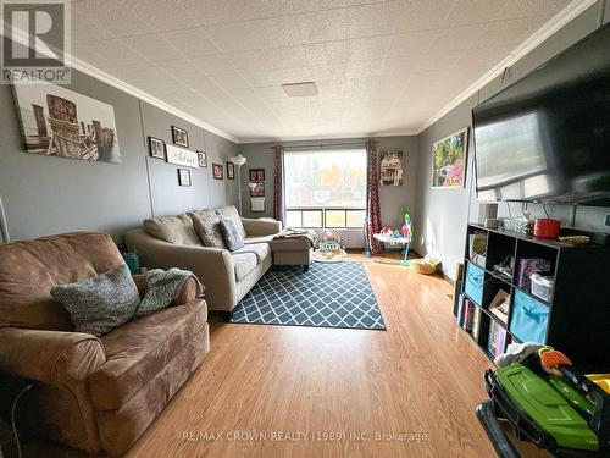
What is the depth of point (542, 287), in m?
1.277
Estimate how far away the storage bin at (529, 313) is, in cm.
137.8
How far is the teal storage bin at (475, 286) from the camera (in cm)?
195.6
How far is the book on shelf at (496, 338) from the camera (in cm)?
171.1
